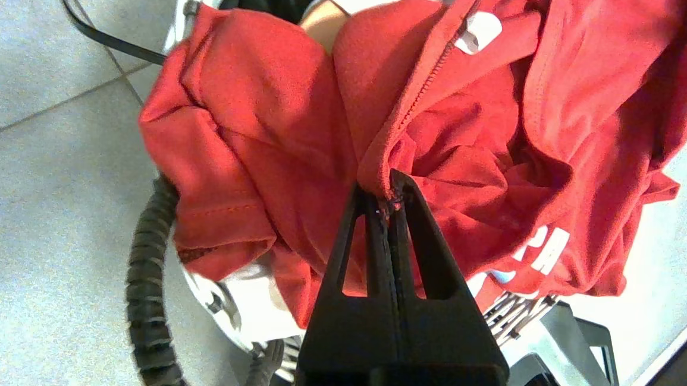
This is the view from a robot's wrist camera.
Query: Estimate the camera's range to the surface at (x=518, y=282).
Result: roughly 22 cm
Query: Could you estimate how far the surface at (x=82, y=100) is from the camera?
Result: roughly 45 cm
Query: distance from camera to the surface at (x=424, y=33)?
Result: roughly 18 cm
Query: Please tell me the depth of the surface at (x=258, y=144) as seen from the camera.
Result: roughly 18 cm
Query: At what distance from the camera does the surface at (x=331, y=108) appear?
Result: roughly 18 cm
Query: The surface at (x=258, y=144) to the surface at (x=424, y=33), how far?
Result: roughly 9 cm
